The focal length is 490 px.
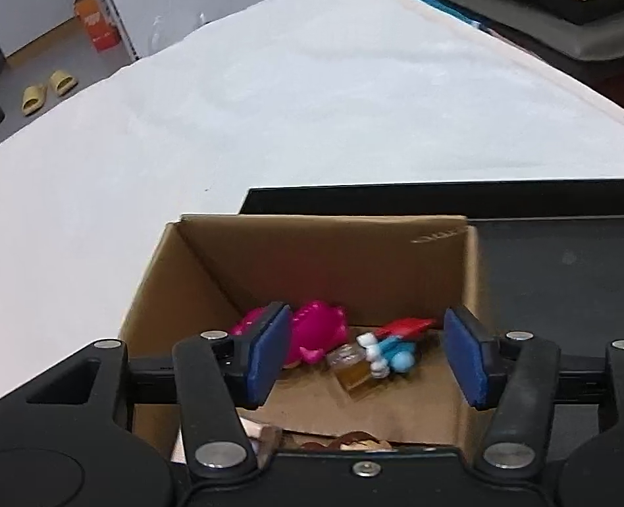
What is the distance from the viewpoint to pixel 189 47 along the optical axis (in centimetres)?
57.9

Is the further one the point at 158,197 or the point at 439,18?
the point at 439,18

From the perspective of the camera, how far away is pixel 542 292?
0.830ft

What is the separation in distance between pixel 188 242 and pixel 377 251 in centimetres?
9.3

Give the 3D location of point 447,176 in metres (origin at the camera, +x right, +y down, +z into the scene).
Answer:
(0.093, -0.053, 0.327)

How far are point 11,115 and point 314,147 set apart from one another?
1.870 m

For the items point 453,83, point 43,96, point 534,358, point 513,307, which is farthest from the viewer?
point 43,96

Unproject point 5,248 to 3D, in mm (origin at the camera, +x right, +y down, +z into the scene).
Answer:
(-310, 4, 425)

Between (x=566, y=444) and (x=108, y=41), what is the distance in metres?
2.084

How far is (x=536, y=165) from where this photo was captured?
30.8 centimetres

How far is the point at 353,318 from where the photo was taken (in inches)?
10.03

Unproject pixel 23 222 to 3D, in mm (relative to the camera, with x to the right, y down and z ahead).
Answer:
(-300, -23, 443)

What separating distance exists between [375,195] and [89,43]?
2.110m

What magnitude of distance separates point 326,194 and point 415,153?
8.8 cm

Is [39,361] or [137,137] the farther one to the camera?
[137,137]

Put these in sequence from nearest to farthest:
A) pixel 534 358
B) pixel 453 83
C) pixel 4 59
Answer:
pixel 534 358
pixel 453 83
pixel 4 59

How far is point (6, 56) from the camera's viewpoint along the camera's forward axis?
2.059 meters

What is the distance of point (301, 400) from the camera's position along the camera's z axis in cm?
24.8

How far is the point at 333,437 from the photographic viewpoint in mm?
234

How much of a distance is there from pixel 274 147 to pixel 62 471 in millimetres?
367

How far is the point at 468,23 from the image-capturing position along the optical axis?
45.3 cm

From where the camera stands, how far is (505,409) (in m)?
0.069

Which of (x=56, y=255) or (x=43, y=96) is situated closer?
(x=56, y=255)
